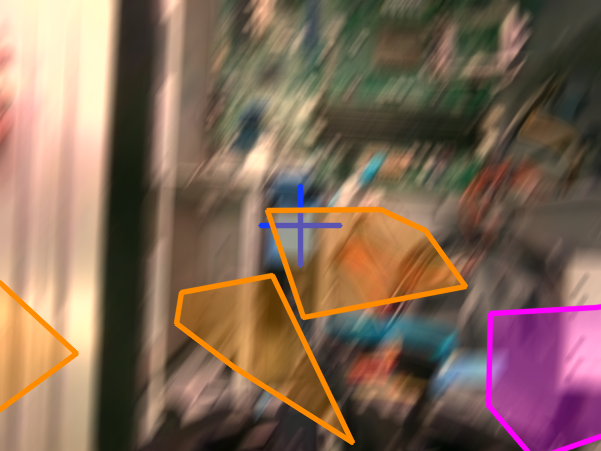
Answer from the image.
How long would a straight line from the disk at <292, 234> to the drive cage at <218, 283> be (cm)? Somewhere around 17.6cm.
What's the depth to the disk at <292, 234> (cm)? 18.0cm.
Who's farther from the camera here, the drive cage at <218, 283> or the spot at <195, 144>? the drive cage at <218, 283>
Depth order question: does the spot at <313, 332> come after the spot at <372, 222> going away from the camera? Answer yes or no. no
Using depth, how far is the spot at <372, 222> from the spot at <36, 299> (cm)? About 31.4cm.
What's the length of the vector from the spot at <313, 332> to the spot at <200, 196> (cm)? I get 17.0cm.
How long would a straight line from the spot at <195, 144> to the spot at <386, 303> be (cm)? I'd say 18.6cm.
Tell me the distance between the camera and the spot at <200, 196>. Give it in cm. Estimated at 31.2cm.
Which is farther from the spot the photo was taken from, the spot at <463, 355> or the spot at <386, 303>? The spot at <463, 355>, it's more distant.
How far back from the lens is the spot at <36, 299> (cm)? Around 34.1cm.
